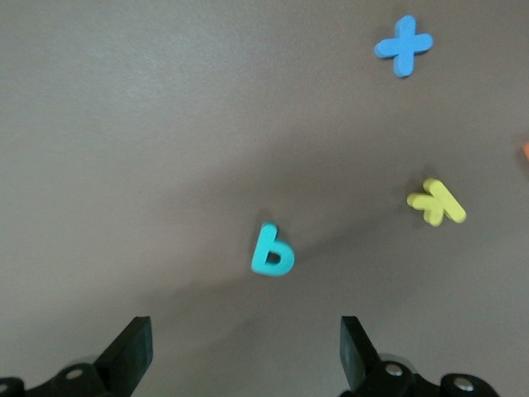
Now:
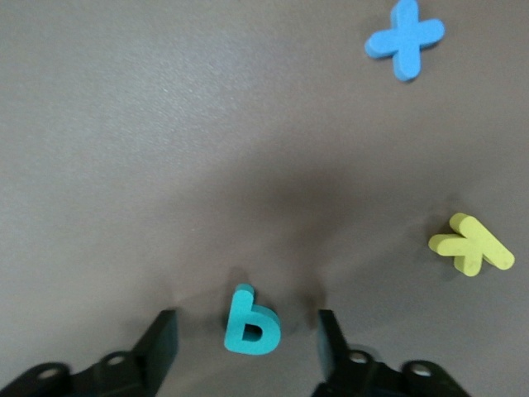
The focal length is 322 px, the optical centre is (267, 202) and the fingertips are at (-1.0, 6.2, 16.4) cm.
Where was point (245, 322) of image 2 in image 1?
[268, 251]
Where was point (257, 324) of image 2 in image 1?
[277, 252]
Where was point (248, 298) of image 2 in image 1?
[272, 232]
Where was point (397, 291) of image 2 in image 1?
[380, 234]
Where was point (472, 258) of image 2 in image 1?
[436, 212]
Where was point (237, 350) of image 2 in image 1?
[261, 271]
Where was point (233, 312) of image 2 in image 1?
[259, 242]
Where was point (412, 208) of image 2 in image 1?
[397, 173]
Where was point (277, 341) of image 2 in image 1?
[291, 266]
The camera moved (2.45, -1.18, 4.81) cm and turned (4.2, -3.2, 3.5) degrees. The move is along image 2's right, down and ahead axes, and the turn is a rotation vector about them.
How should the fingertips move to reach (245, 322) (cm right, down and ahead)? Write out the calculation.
In image 1: (268, 251)
Lens distortion: small
Without the rotation = (268, 251) rotated by (-4.2, 3.2, -3.5) degrees = (290, 275)
Parallax in y = 275 − 322 = -47 px
Pixels from centre = 275 − 202 = 73 px
Depth = (focal length × move down − pixels from centre × move ahead) / parallax = (322 × (-1.18) − 73 × 4.81) / (-47) = (-379.96 − 351.13) / (-47) = -731.09 / (-47) = 15.6 cm
Right of the camera = (x − centre x) × depth / focal length = (245 − 267) × 15.6 / 322 = -1.1 cm
Down from the camera = (y − centre y) × depth / focal length = (322 − 202) × 15.6 / 322 = 5.8 cm
From the fingertips = (right, down, depth) − fingertips = (-1.1, 5.8, 15.6) − (-1.0, 6.2, 16.4) = (-0.1, -0.4, -0.8) cm
Would the fingertips close on that exact spot? yes
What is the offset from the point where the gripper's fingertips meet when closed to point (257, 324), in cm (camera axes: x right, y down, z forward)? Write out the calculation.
In image 1: (277, 252)
Lens distortion: small
Without the rotation = (277, 252) rotated by (-4.2, 3.2, -3.5) degrees = (299, 275)
Parallax in y = 275 − 324 = -49 px
Pixels from centre = 275 − 202 = 73 px
Depth = (focal length × move down − pixels from centre × move ahead) / parallax = (322 × (-1.18) − 73 × 4.81) / (-49) = (-379.96 − 351.13) / (-49) = -731.09 / (-49) = 14.9 cm
Right of the camera = (x − centre x) × depth / focal length = (257 − 267) × 14.9 / 322 = -0.5 cm
Down from the camera = (y − centre y) × depth / focal length = (324 − 202) × 14.9 / 322 = 5.6 cm
From the fingertips = (right, down, depth) − fingertips = (-0.5, 5.6, 14.9) − (-1.0, 6.2, 16.4) = (0.5, -0.6, -1.5) cm
Would the fingertips close on that exact spot? yes
